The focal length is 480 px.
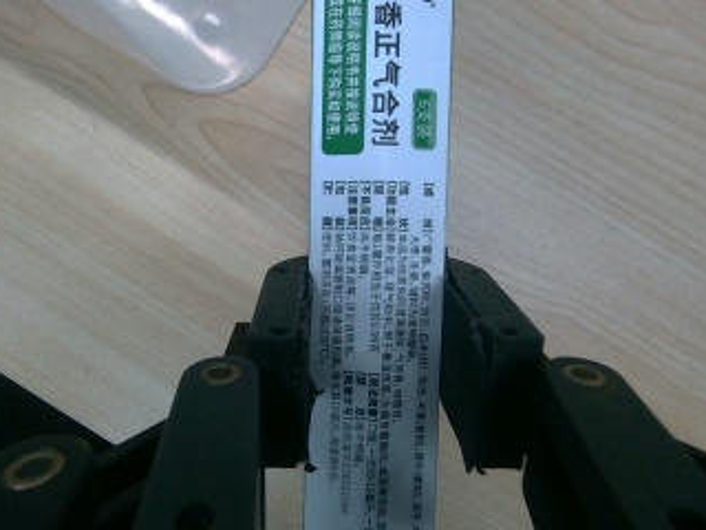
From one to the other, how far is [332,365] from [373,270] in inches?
0.81

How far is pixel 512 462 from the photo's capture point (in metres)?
0.080

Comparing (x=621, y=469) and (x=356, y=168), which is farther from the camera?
(x=356, y=168)

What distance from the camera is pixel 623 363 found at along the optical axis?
0.660 ft

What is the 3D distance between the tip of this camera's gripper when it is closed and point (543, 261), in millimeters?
115

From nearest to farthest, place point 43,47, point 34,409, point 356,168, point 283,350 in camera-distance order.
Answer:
point 283,350, point 356,168, point 43,47, point 34,409

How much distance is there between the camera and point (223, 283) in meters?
0.197

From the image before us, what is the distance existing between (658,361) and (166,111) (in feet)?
0.745

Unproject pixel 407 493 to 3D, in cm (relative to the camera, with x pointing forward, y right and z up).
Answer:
(9.6, 1.1, -4.5)

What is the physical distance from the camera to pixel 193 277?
0.645ft

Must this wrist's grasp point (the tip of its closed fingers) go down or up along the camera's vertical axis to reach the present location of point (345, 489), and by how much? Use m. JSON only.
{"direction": "down", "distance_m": 0.038}

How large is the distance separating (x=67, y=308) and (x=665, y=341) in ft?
0.814

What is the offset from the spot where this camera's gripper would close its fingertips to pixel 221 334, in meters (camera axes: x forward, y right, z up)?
(0.085, -0.058, -0.023)

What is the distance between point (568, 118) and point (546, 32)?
0.119 ft

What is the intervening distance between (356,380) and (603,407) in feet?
0.147

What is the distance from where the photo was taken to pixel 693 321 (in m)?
0.201

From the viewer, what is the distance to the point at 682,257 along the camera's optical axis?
201 mm

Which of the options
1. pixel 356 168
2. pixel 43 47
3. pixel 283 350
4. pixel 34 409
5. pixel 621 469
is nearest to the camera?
pixel 621 469

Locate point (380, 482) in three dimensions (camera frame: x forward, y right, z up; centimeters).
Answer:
(9.5, 0.5, -4.3)

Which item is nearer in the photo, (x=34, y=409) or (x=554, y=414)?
(x=554, y=414)

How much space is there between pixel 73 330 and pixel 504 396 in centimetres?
18.5

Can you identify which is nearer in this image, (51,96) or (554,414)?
(554,414)

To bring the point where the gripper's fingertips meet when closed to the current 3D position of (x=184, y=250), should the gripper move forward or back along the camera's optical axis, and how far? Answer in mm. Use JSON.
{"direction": "forward", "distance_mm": 84}

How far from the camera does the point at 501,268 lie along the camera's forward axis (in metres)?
0.199

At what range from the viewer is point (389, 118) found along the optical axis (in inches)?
3.72

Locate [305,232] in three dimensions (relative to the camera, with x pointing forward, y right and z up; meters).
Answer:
(0.197, -0.020, 0.013)

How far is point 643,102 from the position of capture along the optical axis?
0.199 m
